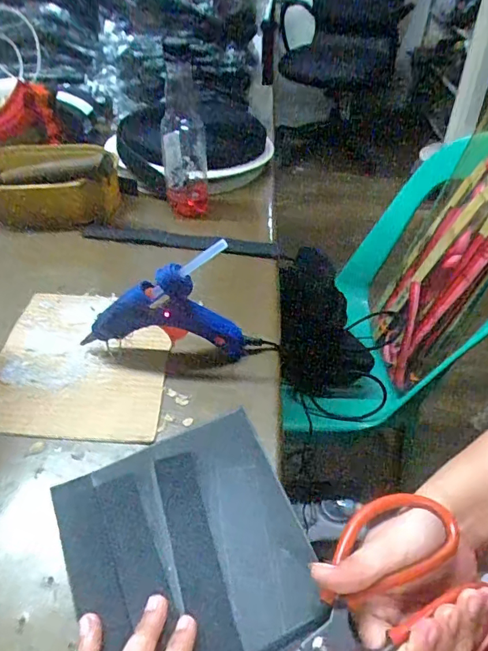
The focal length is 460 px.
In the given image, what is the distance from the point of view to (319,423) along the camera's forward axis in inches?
28.09

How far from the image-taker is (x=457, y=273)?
696mm

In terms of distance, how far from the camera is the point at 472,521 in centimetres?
31.5

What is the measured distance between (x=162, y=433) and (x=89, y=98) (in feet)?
2.175

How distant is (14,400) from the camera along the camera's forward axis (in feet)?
1.252

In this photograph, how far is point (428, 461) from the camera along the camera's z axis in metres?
1.082

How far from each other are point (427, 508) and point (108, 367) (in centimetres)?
27.8

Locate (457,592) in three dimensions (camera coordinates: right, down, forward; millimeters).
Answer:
(126, 158, 272)

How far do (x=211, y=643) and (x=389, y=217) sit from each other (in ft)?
2.856

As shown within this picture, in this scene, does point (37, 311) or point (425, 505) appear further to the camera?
point (37, 311)

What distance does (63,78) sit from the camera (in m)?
0.773

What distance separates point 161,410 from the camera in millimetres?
381

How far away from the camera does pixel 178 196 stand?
0.599 m

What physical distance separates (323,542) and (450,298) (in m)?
0.444

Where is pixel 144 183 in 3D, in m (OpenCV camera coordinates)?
(-0.140, -0.201, 0.647)

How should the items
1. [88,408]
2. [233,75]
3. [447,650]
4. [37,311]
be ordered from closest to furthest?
[447,650] < [88,408] < [37,311] < [233,75]

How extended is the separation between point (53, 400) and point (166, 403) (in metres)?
0.095

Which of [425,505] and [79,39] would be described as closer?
[425,505]

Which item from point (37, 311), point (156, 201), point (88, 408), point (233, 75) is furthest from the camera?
point (233, 75)

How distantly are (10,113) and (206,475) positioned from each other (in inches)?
23.96

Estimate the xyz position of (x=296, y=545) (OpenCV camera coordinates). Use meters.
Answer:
(0.035, 0.145, 0.302)

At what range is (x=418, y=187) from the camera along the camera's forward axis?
931mm

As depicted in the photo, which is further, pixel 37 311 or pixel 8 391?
pixel 37 311
